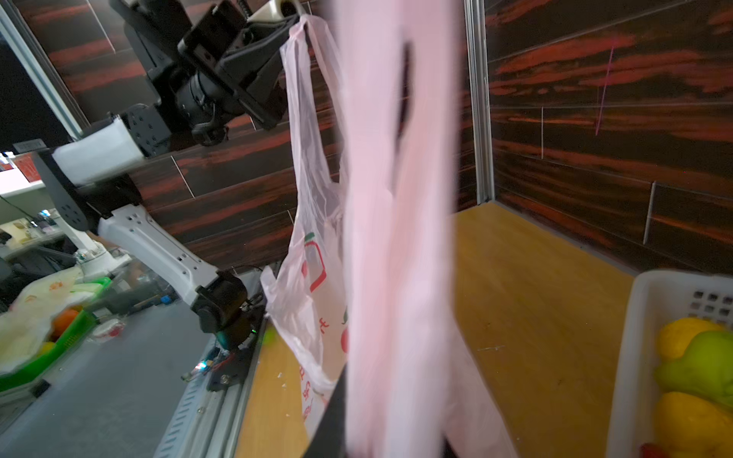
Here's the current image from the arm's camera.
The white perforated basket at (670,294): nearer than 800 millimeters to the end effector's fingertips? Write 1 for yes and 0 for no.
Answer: 1
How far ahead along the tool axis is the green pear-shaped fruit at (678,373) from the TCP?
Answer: 10.0 centimeters
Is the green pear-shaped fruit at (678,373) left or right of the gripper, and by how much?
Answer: right by 30.3 centimeters
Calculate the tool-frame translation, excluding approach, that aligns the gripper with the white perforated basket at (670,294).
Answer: right by 36.1 centimeters, then down by 12.1 centimeters
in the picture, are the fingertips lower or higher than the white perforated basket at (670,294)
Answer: lower
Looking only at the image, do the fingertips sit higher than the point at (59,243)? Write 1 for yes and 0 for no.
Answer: 0
